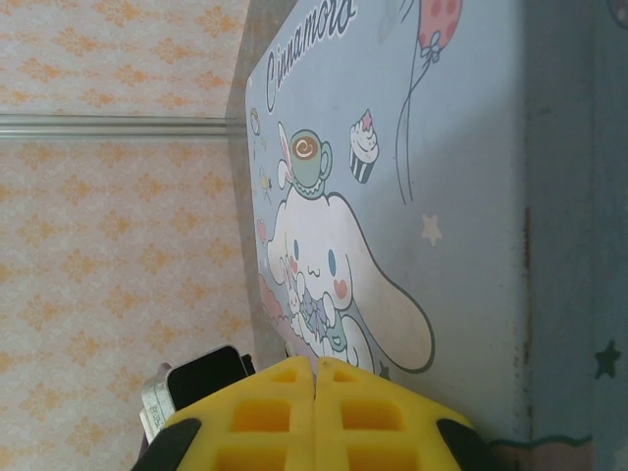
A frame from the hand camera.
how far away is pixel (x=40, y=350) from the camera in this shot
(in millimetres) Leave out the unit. 631
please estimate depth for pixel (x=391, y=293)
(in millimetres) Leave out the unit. 86
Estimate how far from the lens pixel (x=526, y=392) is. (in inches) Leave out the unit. 2.2
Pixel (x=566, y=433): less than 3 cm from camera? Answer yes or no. no
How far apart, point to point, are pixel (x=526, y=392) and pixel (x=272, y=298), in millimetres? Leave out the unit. 135
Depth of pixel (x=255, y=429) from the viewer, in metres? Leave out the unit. 0.074
